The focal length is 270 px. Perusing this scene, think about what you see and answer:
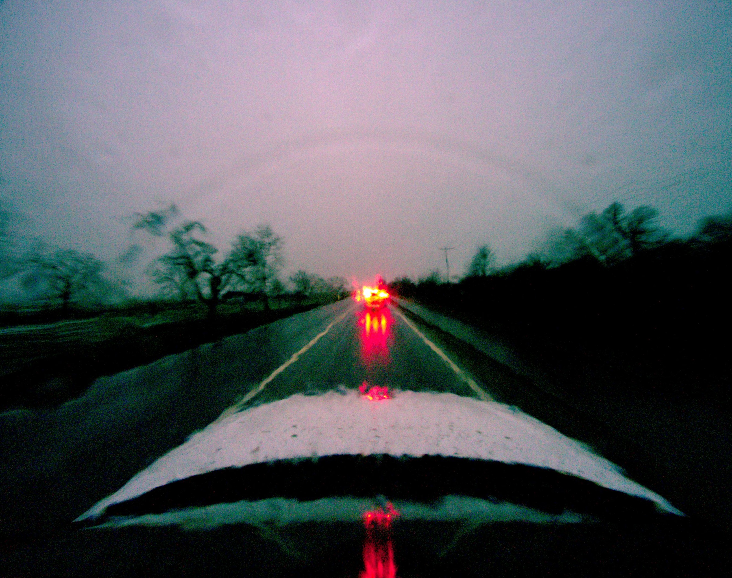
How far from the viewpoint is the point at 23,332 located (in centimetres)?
2241

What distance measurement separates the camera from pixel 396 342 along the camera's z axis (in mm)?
7789

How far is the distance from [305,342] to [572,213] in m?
10.1

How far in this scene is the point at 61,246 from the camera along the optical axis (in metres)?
20.2

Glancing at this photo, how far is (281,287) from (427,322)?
95.7 ft

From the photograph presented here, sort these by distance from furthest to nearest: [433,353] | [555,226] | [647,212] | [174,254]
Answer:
[647,212] → [174,254] → [555,226] → [433,353]

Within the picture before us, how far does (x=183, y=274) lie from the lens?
23.7m

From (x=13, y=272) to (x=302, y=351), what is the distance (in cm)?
2487

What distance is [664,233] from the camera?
29.9m

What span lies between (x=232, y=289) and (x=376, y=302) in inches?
558

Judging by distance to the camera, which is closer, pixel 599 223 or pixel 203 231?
pixel 203 231

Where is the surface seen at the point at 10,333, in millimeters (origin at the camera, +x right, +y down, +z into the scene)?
(-28747, 3605, 21796)

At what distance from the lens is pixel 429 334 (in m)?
9.54

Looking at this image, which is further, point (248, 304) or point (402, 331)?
point (248, 304)

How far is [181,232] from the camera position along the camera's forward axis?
2393 cm

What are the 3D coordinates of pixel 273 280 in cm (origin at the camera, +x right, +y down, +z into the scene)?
(-1413, -95, 3968)

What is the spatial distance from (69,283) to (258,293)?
2727 centimetres

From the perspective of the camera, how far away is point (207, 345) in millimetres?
8605

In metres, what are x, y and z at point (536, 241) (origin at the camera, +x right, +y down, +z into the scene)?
(6.18, -1.71, 10.26)

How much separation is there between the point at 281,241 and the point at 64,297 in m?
29.3

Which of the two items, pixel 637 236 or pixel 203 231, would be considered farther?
pixel 637 236

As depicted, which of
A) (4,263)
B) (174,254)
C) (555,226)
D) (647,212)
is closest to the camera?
(555,226)

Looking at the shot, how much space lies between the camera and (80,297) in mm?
39379
